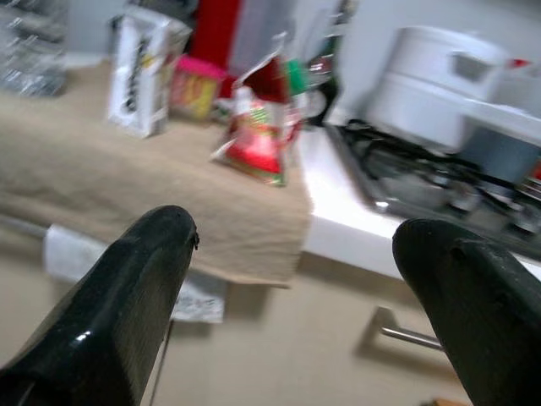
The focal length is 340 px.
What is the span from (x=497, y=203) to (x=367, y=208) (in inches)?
8.86

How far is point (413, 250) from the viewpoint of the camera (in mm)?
92

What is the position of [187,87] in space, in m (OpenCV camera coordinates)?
(-0.092, -0.121, 0.370)

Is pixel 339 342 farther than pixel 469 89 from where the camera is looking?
No

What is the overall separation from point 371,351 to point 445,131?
1.244ft

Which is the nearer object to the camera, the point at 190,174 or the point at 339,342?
the point at 190,174

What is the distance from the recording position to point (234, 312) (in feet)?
1.107

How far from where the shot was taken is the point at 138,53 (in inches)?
11.16

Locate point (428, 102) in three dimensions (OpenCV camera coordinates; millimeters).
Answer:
(250, -152, 538)

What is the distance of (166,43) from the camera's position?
0.282 meters

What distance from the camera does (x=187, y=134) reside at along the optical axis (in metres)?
0.342

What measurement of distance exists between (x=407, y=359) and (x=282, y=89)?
0.298 metres

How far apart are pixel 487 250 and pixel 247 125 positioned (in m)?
0.236

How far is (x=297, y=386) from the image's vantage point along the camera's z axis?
37.4 centimetres

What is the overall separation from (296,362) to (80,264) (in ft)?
0.772

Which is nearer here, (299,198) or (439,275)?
(439,275)

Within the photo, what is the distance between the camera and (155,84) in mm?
293

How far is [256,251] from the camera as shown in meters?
0.274

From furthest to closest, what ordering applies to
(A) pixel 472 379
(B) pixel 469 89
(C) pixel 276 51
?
(B) pixel 469 89 > (C) pixel 276 51 > (A) pixel 472 379

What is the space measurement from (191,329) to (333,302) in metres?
0.149

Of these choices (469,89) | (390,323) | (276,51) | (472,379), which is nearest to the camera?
(472,379)

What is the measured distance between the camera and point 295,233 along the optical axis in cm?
27.0

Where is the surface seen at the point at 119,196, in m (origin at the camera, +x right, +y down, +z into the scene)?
(-0.118, -0.001, 0.263)
